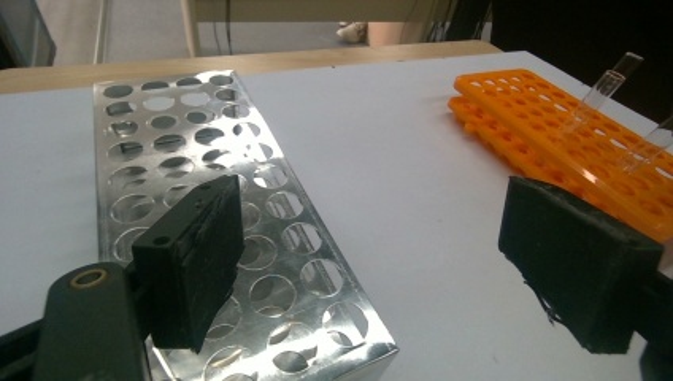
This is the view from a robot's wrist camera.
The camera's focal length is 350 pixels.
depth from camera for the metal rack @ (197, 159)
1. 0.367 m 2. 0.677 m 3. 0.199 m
3

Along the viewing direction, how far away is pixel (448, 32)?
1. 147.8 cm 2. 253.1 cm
1

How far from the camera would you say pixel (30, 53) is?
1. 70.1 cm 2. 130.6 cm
2

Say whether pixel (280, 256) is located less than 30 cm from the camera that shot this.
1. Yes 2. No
1

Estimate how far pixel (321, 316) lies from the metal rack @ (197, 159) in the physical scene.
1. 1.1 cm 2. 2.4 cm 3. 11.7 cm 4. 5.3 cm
3

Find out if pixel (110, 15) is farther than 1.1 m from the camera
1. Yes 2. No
1

